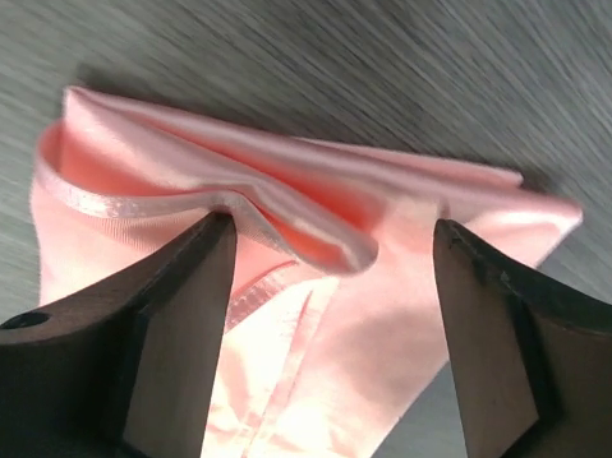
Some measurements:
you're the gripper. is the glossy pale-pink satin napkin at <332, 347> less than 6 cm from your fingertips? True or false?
false

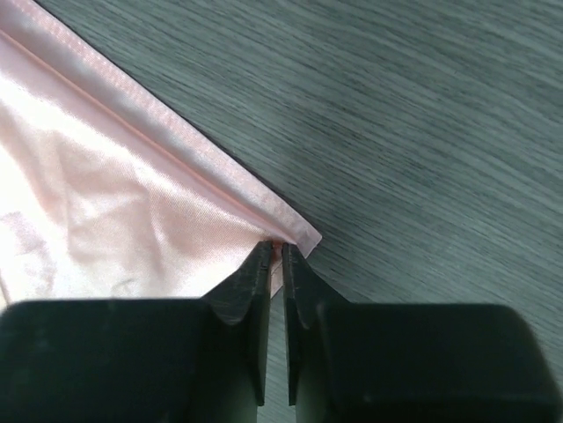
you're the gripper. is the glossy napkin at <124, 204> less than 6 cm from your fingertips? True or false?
false

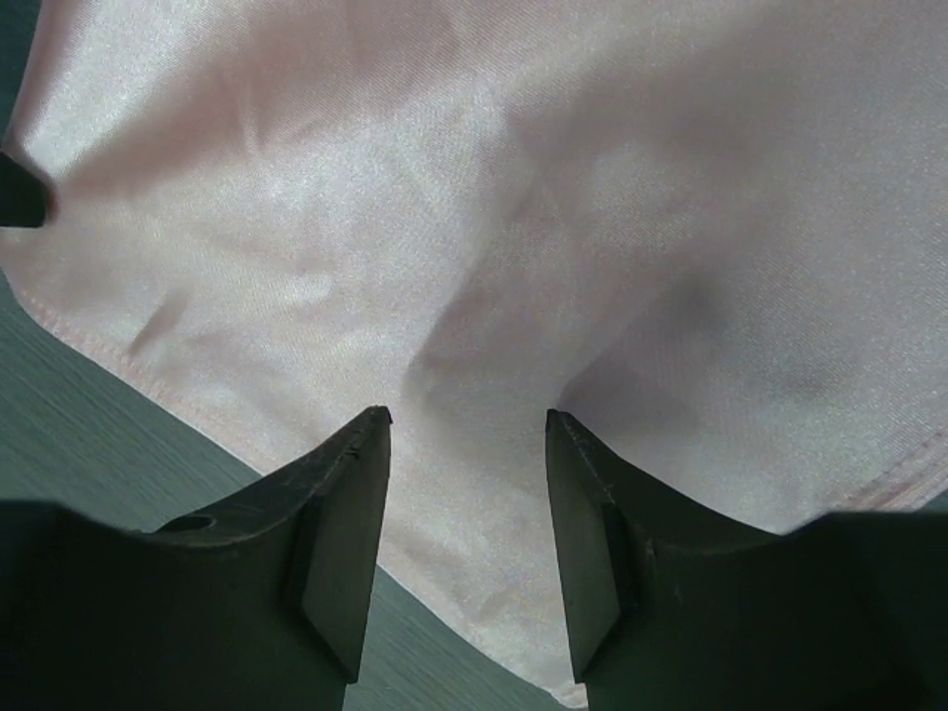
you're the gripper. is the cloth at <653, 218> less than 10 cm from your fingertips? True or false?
true

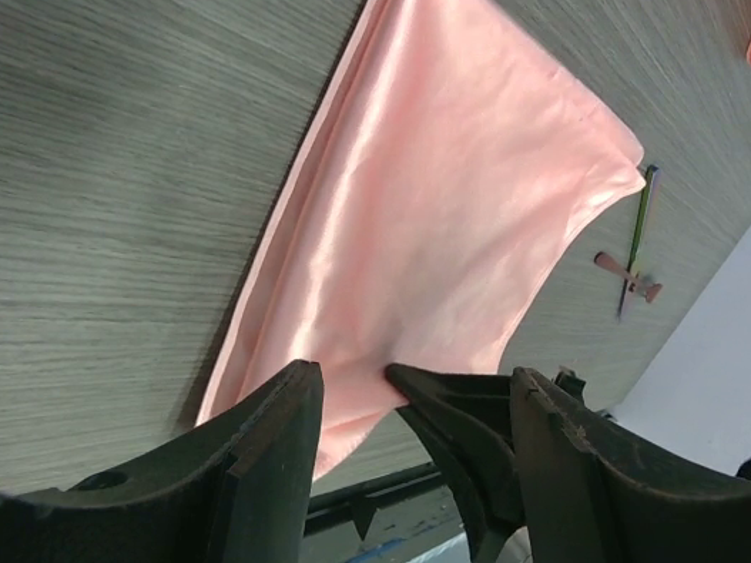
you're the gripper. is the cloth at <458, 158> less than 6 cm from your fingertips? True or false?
false

